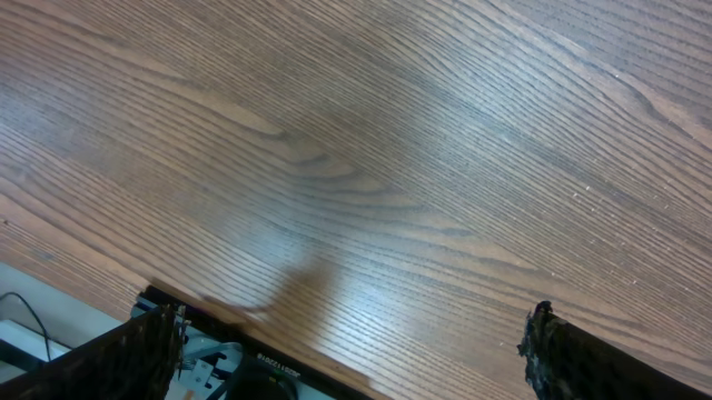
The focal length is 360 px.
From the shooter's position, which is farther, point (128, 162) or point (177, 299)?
point (177, 299)

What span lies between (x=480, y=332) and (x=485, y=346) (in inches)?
0.64

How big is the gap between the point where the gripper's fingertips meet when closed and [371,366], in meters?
0.302

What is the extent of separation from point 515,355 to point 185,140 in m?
0.366

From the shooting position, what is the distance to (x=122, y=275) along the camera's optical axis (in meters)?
0.363

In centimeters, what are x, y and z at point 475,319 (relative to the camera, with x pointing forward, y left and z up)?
(33.9, -11.1, -11.2)

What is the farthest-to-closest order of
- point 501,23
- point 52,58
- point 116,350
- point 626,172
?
point 52,58 → point 626,172 → point 501,23 → point 116,350

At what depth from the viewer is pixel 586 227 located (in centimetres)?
30.4

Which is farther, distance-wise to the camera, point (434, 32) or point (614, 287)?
point (614, 287)

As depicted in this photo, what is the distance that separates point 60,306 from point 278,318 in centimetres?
24.1

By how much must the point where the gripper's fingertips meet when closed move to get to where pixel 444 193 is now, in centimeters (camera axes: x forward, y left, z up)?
(21.3, -7.5, 4.0)

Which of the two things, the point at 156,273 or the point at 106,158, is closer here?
the point at 106,158

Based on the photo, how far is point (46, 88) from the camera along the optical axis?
317 millimetres

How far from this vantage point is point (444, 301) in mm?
337

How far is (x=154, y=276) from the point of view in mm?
359

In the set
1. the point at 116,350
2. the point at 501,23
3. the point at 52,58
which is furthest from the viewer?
the point at 52,58

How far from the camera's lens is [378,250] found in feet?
1.079

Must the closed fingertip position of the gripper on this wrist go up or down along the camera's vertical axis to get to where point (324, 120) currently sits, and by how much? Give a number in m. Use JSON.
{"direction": "up", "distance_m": 0.101}

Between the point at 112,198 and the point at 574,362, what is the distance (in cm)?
38.5

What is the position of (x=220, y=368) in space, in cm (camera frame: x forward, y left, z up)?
(34.9, 13.3, -16.3)

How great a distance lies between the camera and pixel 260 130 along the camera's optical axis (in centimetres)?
30.9

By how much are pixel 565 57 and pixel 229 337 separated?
37.3 centimetres

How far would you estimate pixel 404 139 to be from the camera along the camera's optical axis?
29.9cm

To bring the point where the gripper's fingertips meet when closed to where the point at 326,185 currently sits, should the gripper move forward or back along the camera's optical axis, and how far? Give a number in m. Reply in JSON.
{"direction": "forward", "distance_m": 0.221}

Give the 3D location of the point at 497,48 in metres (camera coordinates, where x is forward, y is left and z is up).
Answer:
(0.273, -0.107, 0.116)

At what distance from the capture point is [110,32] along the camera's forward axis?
0.298 meters

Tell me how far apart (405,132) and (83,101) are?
28.4 cm
